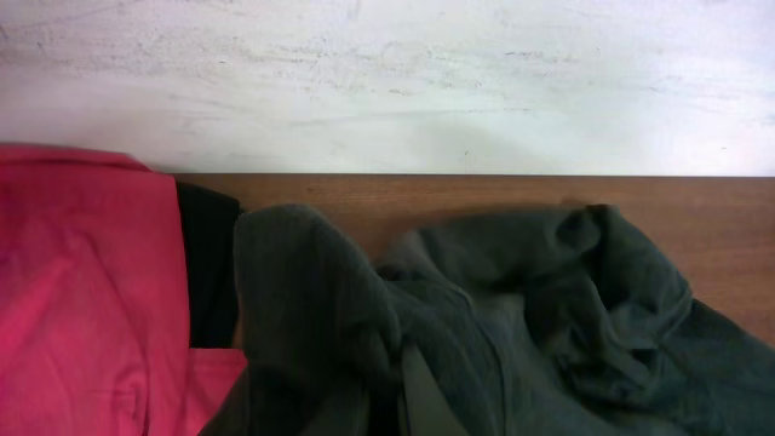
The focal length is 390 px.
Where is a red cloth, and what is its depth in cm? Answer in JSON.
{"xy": [103, 374], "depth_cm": 23.9}
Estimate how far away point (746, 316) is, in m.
0.368
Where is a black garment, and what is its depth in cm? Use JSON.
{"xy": [208, 207], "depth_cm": 31.6}
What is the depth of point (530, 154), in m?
0.364
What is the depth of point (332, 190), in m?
0.353
